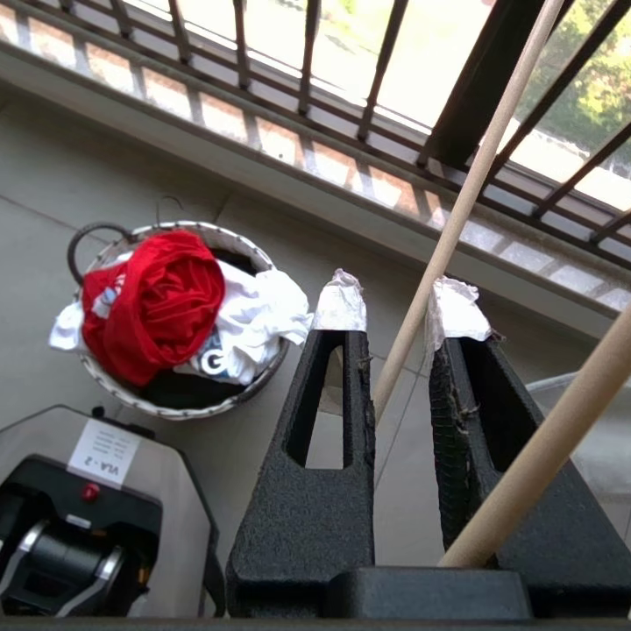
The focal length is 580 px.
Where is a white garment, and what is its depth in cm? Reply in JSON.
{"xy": [265, 316], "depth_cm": 94.1}
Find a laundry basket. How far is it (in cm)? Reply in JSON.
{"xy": [223, 239], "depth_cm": 105.0}
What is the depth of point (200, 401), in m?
0.991
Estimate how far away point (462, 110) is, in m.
0.999
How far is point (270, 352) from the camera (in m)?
0.935
